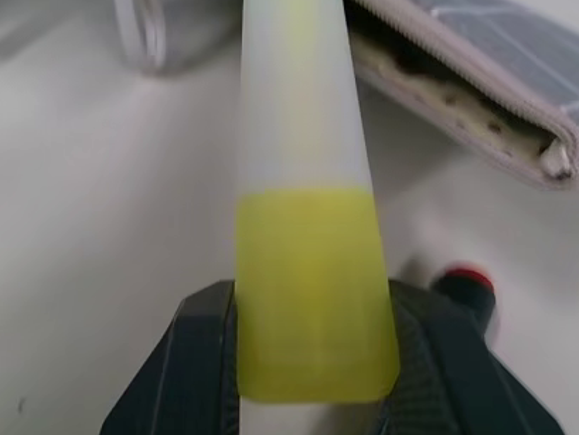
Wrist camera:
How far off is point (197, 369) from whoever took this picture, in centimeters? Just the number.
6.6
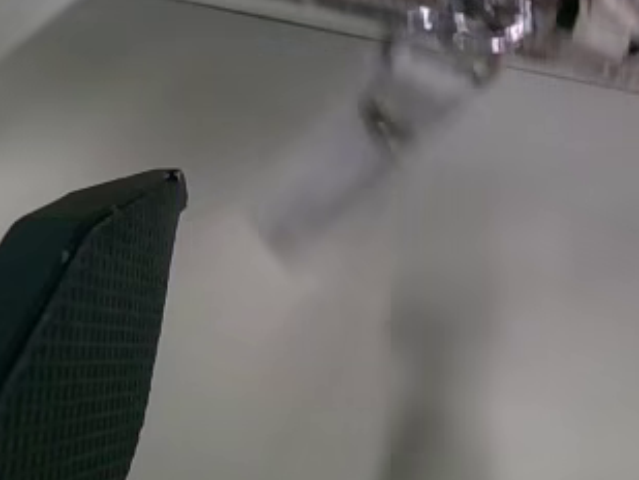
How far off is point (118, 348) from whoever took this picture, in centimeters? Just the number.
8.2
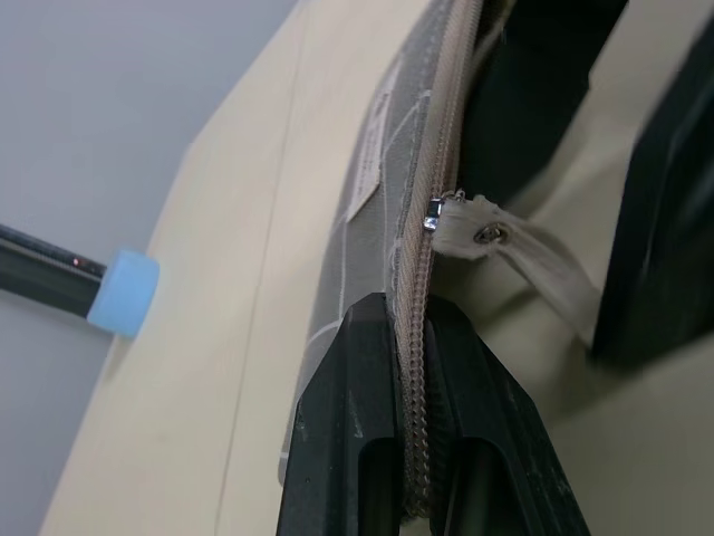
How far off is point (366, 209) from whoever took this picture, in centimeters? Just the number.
12.8
